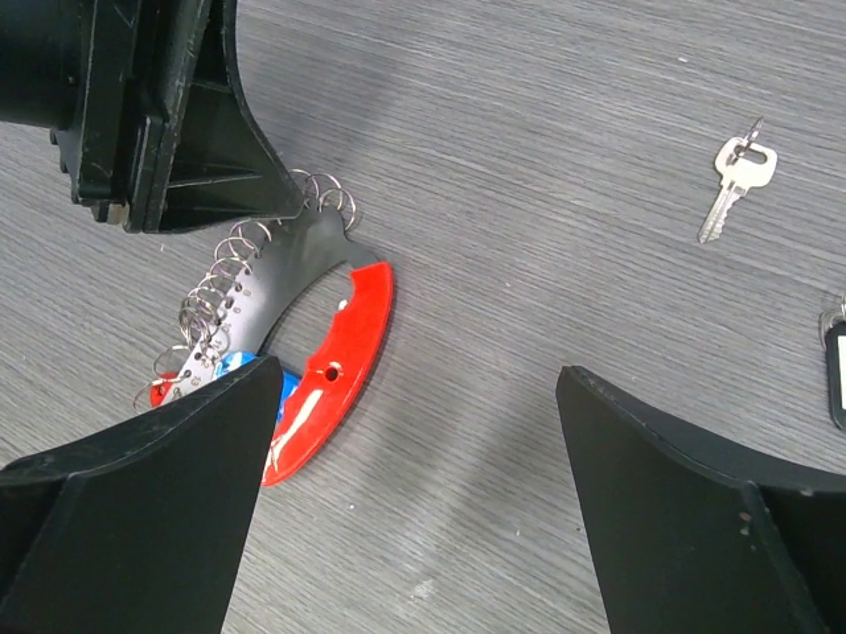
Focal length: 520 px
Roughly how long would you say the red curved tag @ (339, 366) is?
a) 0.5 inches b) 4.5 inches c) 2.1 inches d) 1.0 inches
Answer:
b
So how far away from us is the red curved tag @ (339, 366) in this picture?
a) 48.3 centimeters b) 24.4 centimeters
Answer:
b
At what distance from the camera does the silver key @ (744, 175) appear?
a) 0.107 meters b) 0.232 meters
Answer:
b
